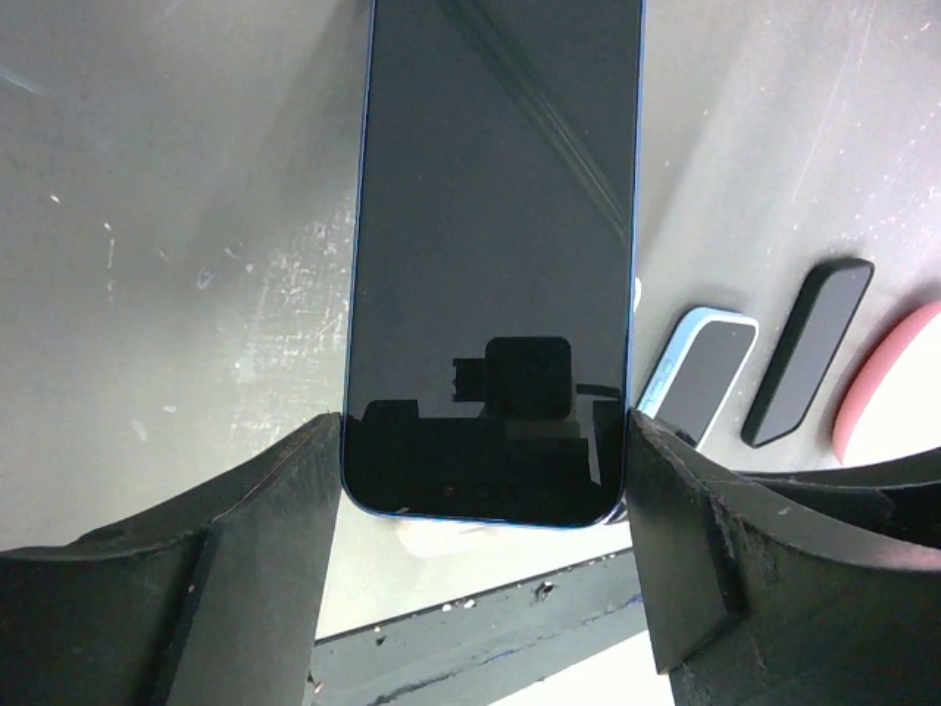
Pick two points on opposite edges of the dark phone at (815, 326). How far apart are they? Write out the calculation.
True span: about 15.4 cm
Endpoints: (758, 446), (848, 259)
Span in pixels = sqrt((848 - 758)^2 + (446 - 259)^2) = 208 px
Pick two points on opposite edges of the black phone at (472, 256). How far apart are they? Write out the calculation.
True span: about 6.7 cm
Endpoints: (358, 250), (631, 265)
Span in pixels = sqrt((631 - 358)^2 + (265 - 250)^2) = 273 px
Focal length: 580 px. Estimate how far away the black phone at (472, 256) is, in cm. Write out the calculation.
Distance from the camera = focal length * true span / span in pixels = 580 * 6.7 / 273 = 14.2 cm
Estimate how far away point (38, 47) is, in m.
0.12
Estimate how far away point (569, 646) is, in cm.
43.9
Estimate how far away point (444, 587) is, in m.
0.31
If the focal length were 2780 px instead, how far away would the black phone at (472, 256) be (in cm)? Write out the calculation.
Distance from the camera = focal length * true span / span in pixels = 2780 * 6.7 / 273 = 68.2 cm
